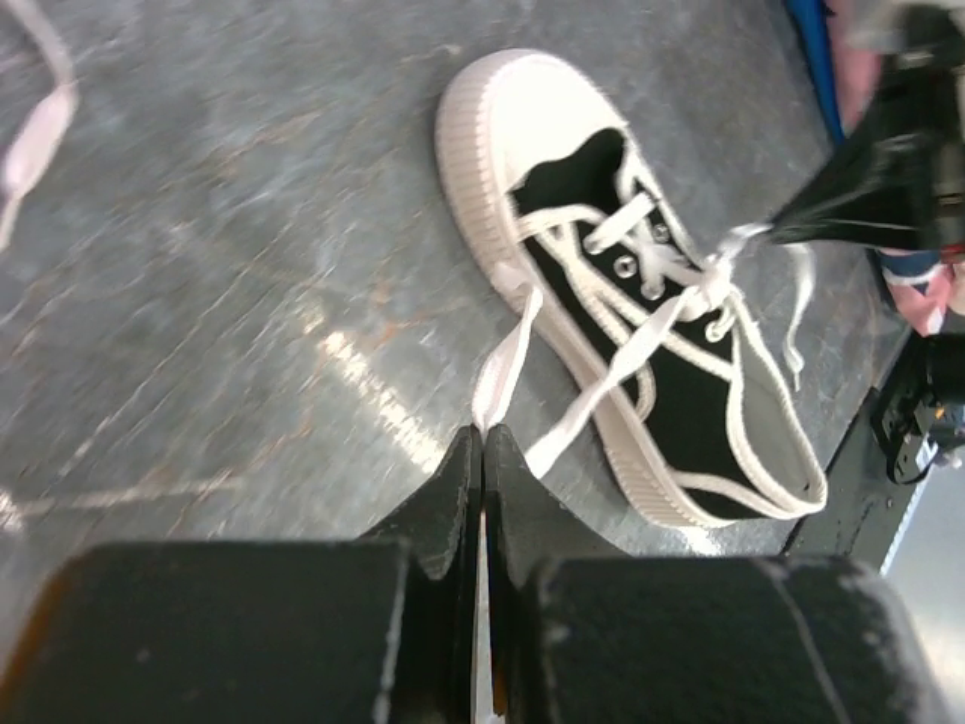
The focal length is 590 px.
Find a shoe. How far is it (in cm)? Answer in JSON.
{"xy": [564, 217], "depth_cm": 23.3}
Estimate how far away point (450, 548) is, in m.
0.08
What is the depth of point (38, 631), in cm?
3.1
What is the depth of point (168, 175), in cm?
19.8
